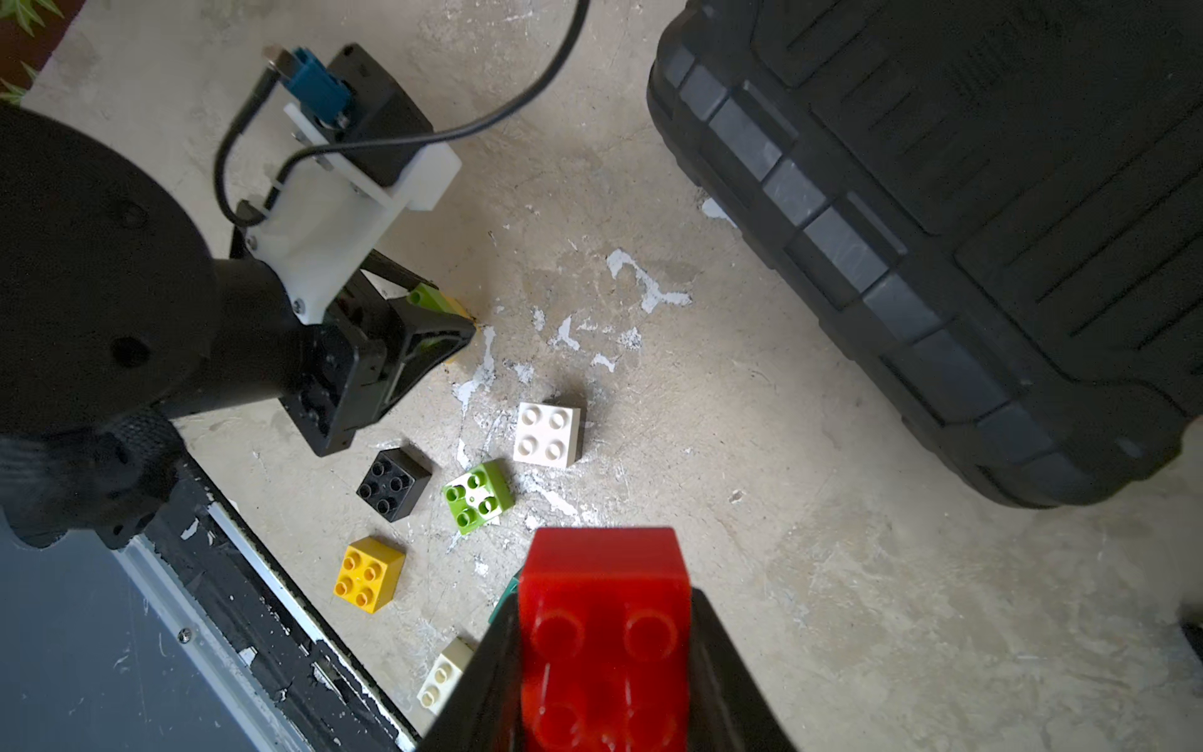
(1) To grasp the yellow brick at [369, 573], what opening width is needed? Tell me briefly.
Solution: I'd estimate 35 millimetres.
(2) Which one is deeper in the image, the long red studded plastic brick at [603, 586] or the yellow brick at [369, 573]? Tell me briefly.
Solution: That's the yellow brick.
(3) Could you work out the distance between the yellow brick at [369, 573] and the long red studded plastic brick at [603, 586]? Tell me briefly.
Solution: Roughly 261 millimetres in a straight line.
